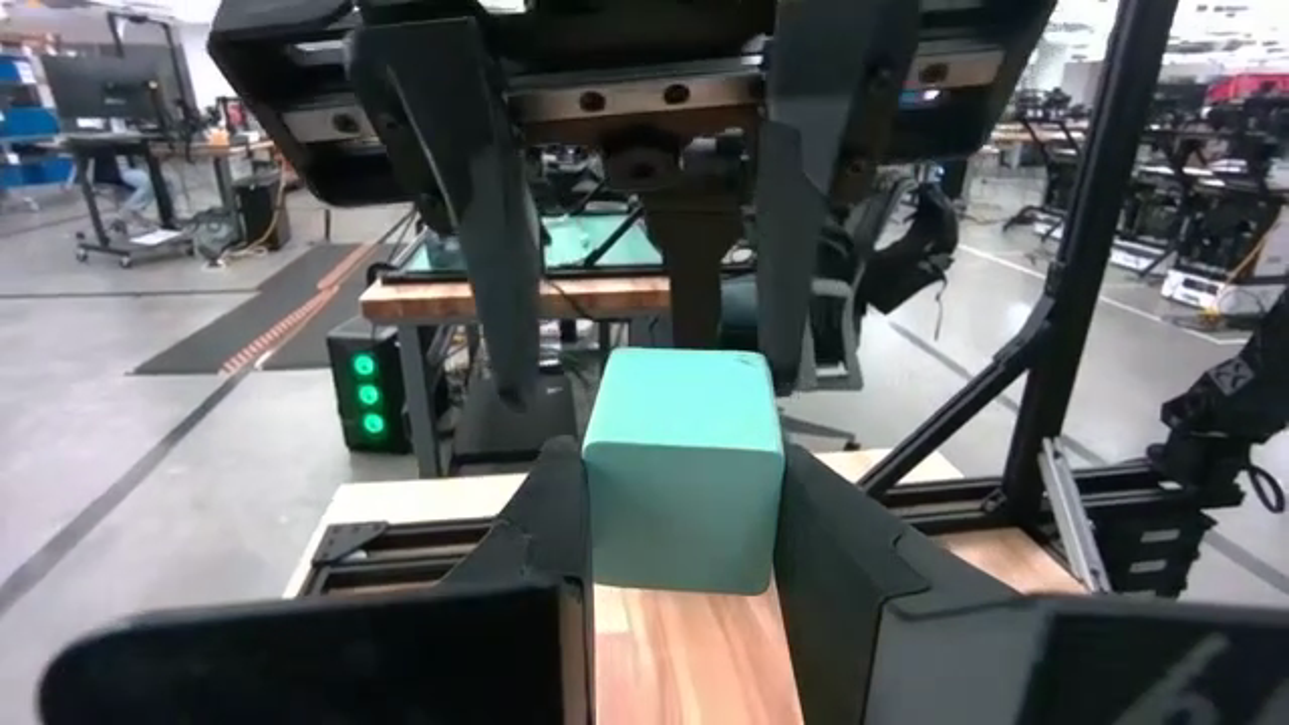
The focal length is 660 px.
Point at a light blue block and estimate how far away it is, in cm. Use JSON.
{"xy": [681, 450], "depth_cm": 9.5}
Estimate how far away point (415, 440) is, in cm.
181.5
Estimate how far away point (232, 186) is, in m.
5.689
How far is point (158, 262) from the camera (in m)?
5.367
